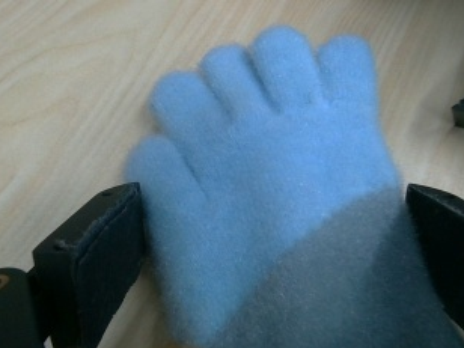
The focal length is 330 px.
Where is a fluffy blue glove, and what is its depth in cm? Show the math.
Pixel: (265, 160)
Opposite edges: (151, 231), (390, 160)
Apparent size = √((390 − 151)² + (231 − 160)²) = 249 px
Actual size ≈ 6.7 cm
Distance from the camera = focal length × actual size ÷ apparent size = 330 × 6.7 ÷ 249 = 8.9 cm
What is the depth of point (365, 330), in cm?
6.9
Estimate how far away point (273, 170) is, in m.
0.083
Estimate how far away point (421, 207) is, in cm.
8.3
